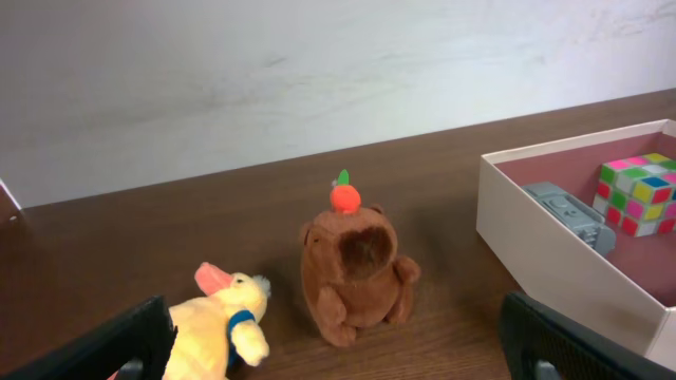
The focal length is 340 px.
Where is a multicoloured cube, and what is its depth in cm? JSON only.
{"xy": [635, 200], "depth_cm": 31.7}
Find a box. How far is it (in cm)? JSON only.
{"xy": [583, 284], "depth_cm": 21.8}
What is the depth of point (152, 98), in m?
0.558
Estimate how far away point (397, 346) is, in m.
0.272
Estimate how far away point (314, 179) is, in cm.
54.2
